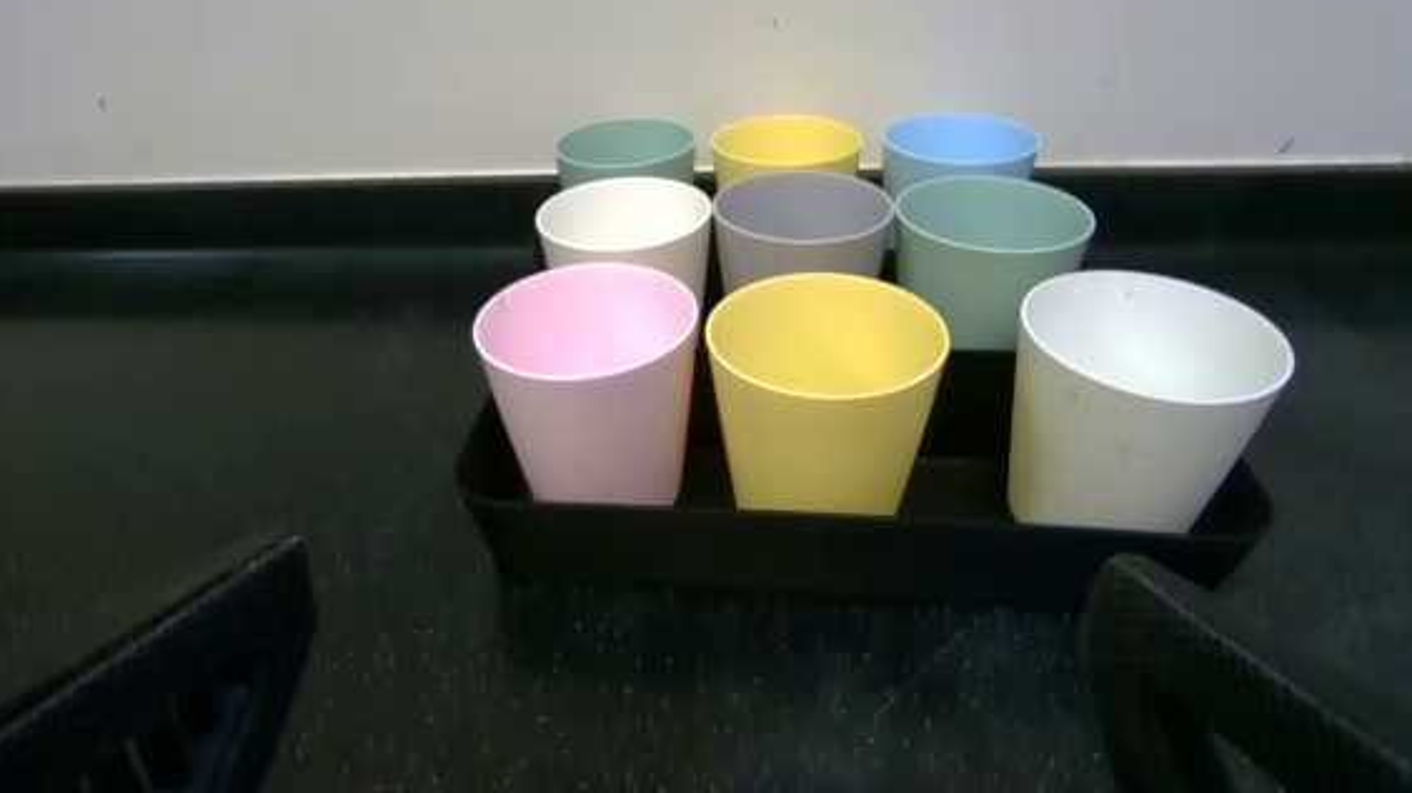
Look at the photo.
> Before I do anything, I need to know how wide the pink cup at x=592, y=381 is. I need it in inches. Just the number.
2.6
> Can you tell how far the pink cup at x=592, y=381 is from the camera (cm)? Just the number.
24.9
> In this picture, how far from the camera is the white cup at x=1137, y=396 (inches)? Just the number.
9.2
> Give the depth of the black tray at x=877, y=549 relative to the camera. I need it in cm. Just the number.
26.3
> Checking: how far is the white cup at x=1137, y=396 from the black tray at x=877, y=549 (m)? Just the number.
0.090
